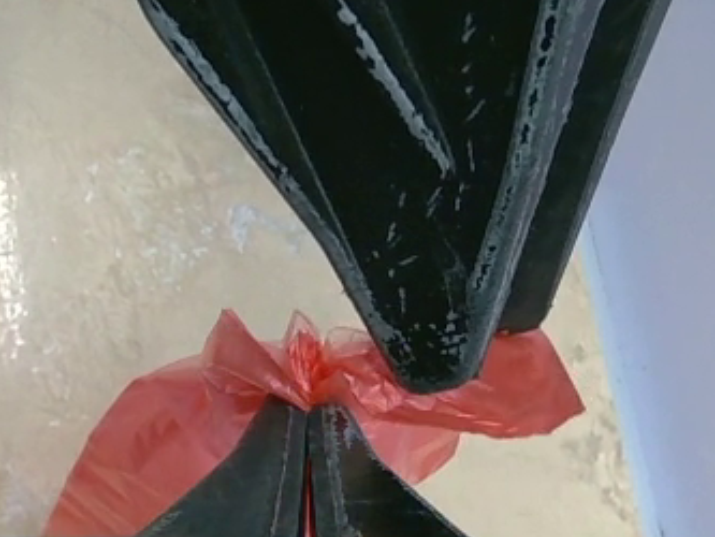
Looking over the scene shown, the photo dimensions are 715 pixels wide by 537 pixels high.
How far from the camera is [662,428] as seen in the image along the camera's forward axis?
2.122 ft

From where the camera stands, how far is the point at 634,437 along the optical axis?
2.120 ft

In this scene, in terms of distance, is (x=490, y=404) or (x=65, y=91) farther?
(x=65, y=91)

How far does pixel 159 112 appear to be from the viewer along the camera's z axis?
1.744 feet

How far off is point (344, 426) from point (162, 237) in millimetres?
405

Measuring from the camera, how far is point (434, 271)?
4.75 inches

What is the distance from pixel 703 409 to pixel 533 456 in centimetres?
13.5

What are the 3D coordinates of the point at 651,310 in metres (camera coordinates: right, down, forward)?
(0.226, 0.033, 0.662)

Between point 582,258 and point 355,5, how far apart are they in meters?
0.600

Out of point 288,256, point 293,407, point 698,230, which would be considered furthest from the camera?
point 698,230

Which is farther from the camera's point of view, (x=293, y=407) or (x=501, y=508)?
(x=501, y=508)

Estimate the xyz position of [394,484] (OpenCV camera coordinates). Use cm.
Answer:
(0.4, 2.5, 9.7)

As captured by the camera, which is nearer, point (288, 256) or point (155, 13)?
point (155, 13)

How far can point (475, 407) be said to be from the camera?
0.143 metres

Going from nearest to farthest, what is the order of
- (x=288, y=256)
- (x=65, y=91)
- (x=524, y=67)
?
(x=524, y=67), (x=65, y=91), (x=288, y=256)

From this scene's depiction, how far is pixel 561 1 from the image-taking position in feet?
0.313

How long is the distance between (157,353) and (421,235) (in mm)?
388

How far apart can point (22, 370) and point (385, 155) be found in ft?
1.248

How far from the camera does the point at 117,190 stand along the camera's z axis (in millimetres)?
502

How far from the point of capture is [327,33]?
0.379 ft

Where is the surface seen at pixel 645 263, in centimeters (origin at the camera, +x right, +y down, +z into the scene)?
(22.3, -0.4, 66.9)

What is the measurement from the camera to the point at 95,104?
512mm
